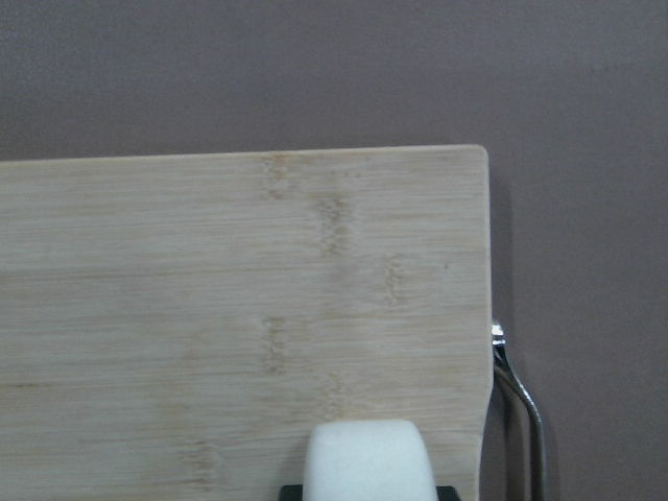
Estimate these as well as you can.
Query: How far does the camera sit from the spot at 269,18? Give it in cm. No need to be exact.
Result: 17 cm.
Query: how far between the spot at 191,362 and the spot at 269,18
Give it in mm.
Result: 123 mm.
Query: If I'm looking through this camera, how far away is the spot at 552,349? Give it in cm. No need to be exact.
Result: 18 cm.
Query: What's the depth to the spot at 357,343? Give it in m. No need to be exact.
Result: 0.16 m.
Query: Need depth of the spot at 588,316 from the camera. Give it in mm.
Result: 176 mm.
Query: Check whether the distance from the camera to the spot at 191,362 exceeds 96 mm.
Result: Yes.
